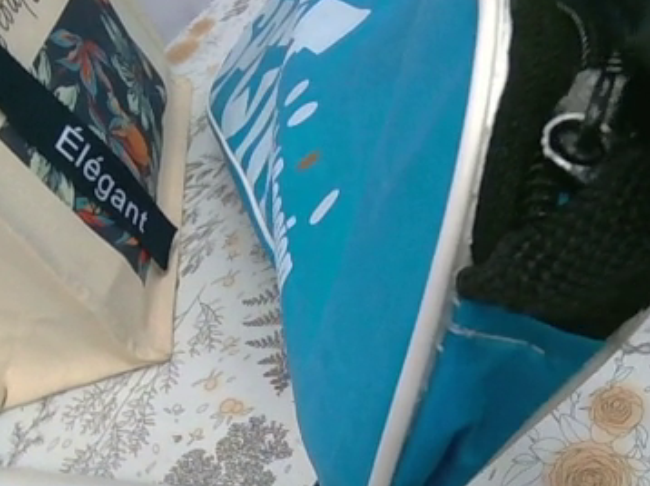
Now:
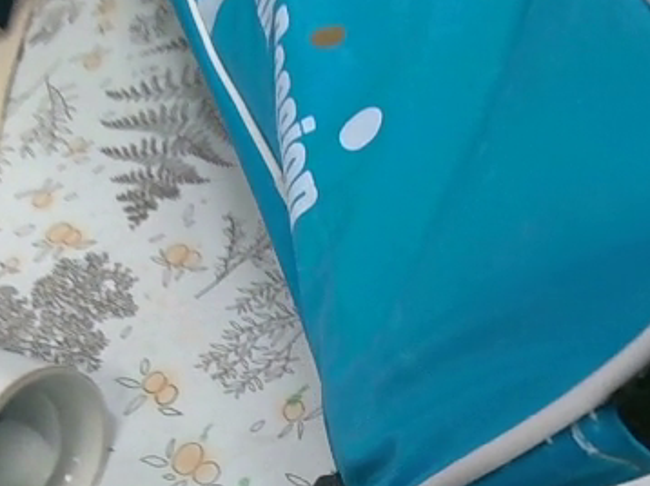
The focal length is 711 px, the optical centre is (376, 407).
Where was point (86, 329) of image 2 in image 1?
[258, 470]
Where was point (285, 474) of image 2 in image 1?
out of view
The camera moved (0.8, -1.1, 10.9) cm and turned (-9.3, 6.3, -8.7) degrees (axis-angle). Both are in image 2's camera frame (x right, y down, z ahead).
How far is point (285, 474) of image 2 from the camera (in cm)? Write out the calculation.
Match in image 1: out of view, so can't triangulate
Estimated depth ≈ 25.5 cm
